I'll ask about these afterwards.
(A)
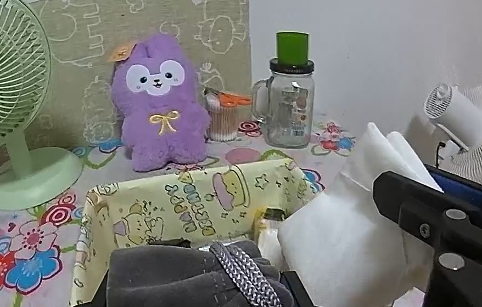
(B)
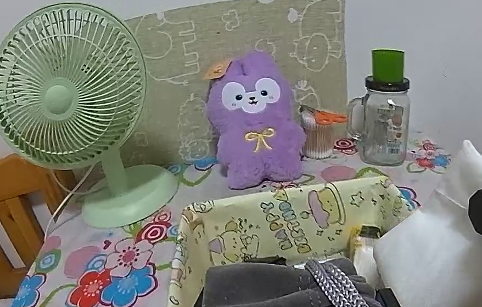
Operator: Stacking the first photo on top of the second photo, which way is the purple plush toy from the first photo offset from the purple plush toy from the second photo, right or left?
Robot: Left
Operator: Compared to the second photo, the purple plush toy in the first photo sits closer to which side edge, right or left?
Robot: Left
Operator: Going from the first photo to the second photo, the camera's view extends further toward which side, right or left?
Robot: Left
